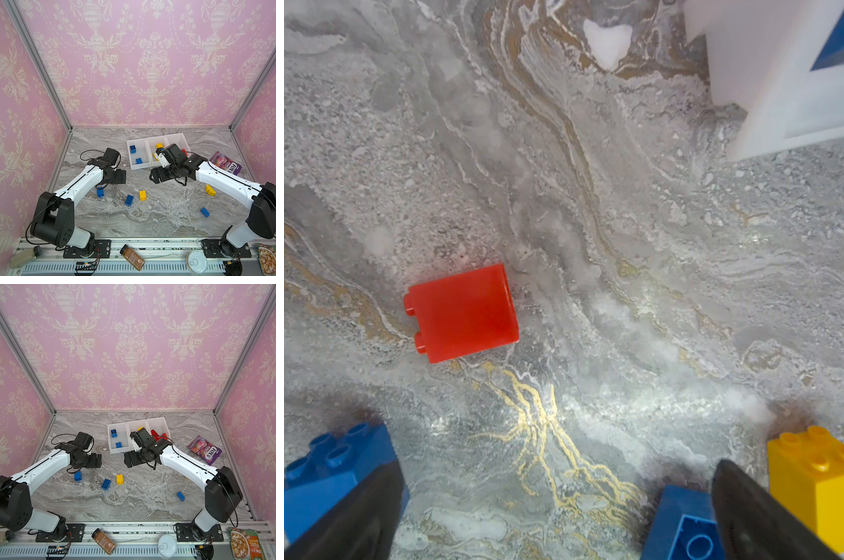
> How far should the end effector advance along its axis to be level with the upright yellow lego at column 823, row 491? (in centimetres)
3.6
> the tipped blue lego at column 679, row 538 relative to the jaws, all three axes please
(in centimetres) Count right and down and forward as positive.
[+6.1, +9.1, +3.5]
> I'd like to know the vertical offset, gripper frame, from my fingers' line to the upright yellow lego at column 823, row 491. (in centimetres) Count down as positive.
+6.1
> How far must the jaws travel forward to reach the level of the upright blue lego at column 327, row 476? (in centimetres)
2.5
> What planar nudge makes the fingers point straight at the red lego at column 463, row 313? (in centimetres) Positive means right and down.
[-3.7, -1.5]
